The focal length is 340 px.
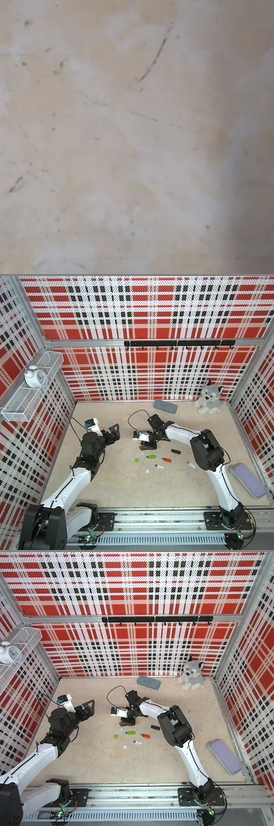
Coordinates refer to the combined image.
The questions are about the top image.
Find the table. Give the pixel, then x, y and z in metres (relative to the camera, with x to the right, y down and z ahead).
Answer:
(54,90), at (-0.028, -0.015, 0.116)

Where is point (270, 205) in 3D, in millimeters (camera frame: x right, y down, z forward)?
(39, 21, 127)

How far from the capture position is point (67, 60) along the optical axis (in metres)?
0.120

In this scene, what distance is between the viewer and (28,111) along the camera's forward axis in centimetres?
11.1

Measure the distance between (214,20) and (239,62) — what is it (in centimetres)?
1.6

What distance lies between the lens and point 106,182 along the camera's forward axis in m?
0.113

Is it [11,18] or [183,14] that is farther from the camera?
[183,14]

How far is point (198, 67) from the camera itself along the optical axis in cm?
13.4

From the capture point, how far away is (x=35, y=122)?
0.363ft

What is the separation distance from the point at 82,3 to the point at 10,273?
9.0cm

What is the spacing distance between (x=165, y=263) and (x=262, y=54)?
75 mm

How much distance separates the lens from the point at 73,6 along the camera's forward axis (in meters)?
0.127

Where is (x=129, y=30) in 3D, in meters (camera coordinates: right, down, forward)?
(-0.004, -0.034, 0.130)

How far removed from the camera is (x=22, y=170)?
105 millimetres

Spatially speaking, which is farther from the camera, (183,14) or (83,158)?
(183,14)

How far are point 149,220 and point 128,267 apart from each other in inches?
0.59

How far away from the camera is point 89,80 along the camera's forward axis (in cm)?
12.1
